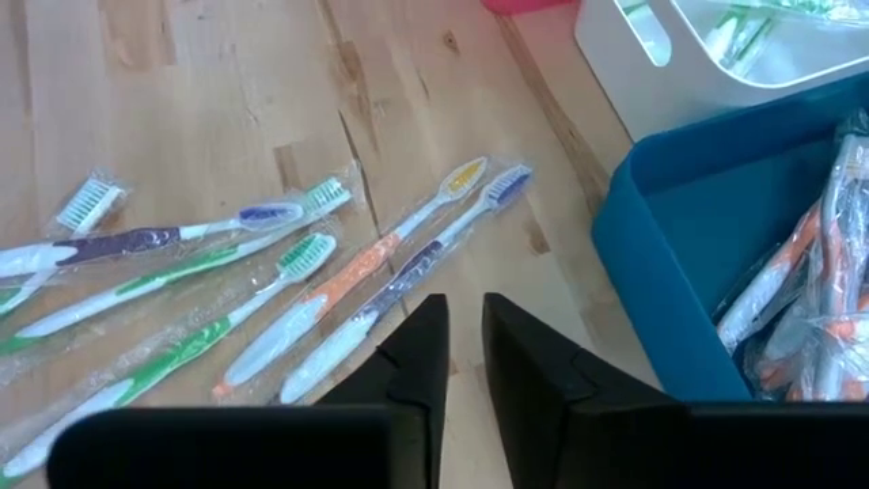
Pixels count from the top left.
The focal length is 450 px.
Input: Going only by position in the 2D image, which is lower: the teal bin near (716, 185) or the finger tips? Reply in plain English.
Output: The finger tips are lower in the 2D image.
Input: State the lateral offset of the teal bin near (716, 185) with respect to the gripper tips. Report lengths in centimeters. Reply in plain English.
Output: Measured left/right from the fingertips, the teal bin near (716, 185) sits 15.5 centimetres to the right.
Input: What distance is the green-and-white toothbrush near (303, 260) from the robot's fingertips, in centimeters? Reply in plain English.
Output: Measured at the fingertips, my distance to the green-and-white toothbrush near (303, 260) is 14.2 centimetres.
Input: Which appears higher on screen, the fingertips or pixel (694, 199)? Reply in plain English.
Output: In the picture, pixel (694, 199) appears higher than the fingertips.
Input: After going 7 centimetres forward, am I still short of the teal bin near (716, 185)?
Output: yes
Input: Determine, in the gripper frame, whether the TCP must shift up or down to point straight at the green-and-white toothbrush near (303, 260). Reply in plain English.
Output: In the end effector's frame, pointing straight at the green-and-white toothbrush near (303, 260) requires the gripper to move down.
